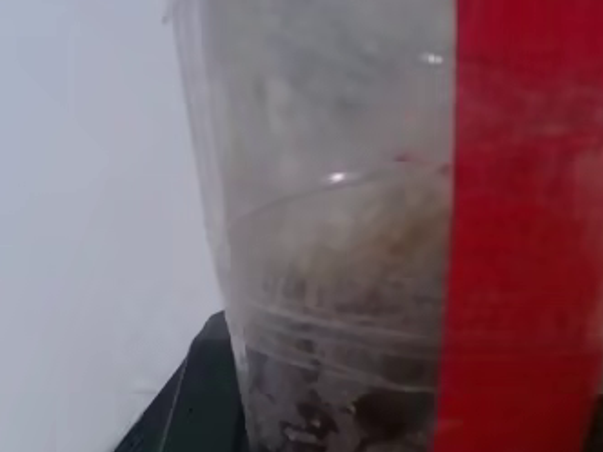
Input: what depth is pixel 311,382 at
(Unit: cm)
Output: Maybe 5.9 centimetres.
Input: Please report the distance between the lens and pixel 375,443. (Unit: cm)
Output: 5.9 centimetres.
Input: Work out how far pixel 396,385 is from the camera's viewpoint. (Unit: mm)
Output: 58 millimetres, roughly.
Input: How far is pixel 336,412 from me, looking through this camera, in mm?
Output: Close to 59 millimetres.
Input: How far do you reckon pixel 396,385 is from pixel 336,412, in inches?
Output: I get 0.2 inches.
